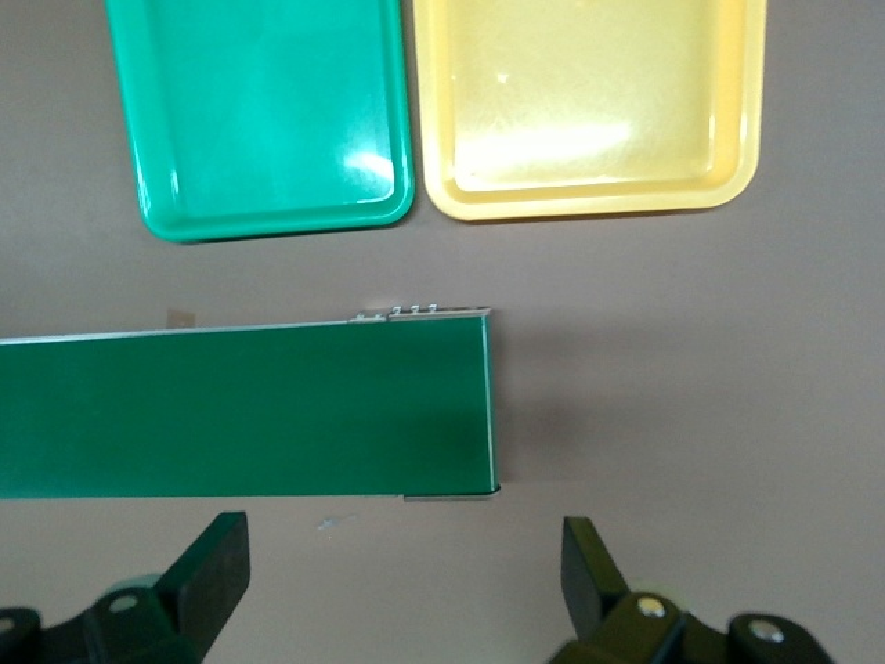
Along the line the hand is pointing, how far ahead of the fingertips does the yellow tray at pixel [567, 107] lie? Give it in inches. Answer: 12.3 inches
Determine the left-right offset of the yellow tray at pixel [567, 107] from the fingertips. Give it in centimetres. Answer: 11.6 centimetres to the right
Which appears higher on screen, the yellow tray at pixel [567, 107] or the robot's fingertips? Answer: the yellow tray at pixel [567, 107]
